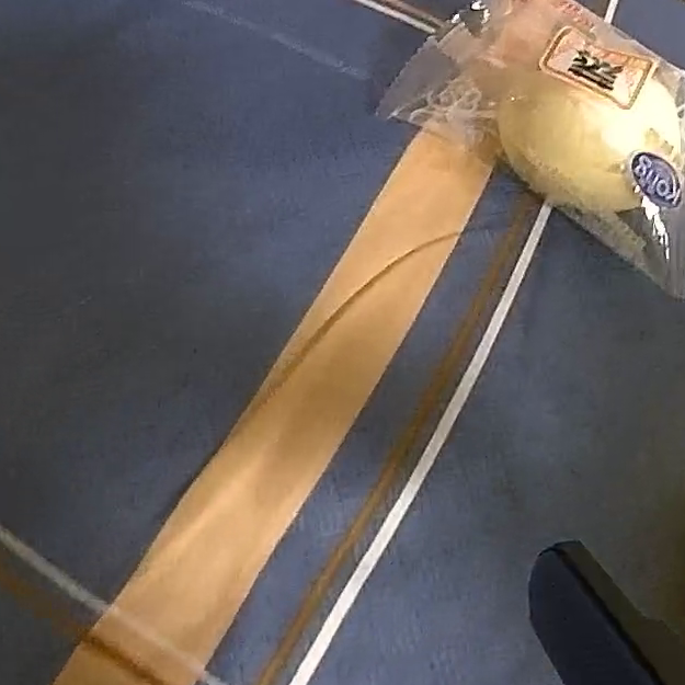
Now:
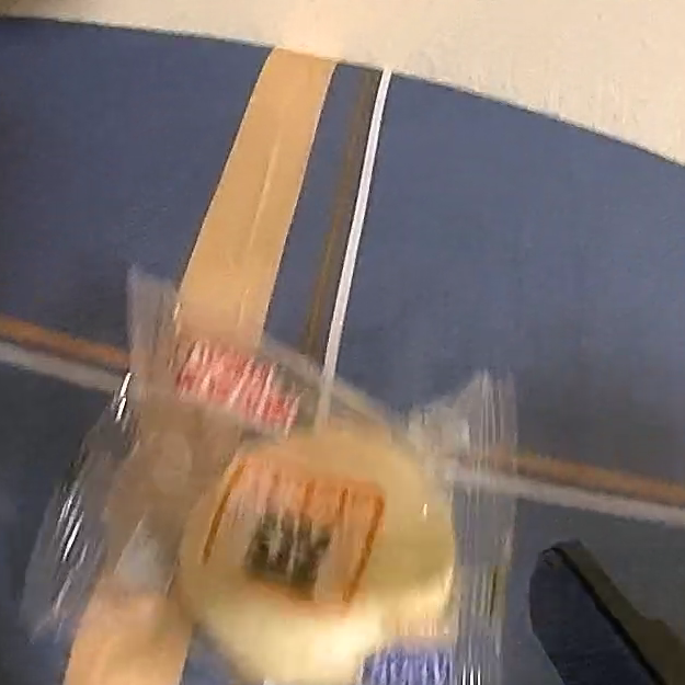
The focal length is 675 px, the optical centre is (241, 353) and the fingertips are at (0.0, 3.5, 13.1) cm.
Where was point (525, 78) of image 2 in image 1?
out of view
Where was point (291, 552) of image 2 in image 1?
[598, 69]
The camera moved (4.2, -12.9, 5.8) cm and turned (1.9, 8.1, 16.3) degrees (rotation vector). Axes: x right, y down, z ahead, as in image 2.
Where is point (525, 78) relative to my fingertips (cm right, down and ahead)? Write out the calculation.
Match in image 1: out of view, so can't triangulate
Estimated depth: about 23.0 cm
Right of the camera: about 11.0 cm
Down from the camera: about -10.7 cm
Offset = (right, down, depth) - fingertips = (11.0, -10.7, 23.0) - (0.0, 3.5, 13.1) = (11.0, -14.2, 9.9) cm
Is that point where the fingertips would close? no
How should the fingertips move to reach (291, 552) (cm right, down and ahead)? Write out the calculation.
Match in image 1: (598, 69)
Lens distortion: too large to triangulate
Estimated depth: about 11.1 cm
Right of the camera = (x - centre x) * depth / focal length = (291 - 241) * 11.1 / 675 = 0.8 cm
Down from the camera = (y - centre y) * depth / focal length = (552 - 353) * 11.1 / 675 = 3.3 cm
Offset = (right, down, depth) - fingertips = (0.8, 3.3, 11.1) - (0.0, 3.5, 13.1) = (0.8, -0.2, -2.0) cm
Is that point where the fingertips would close? yes
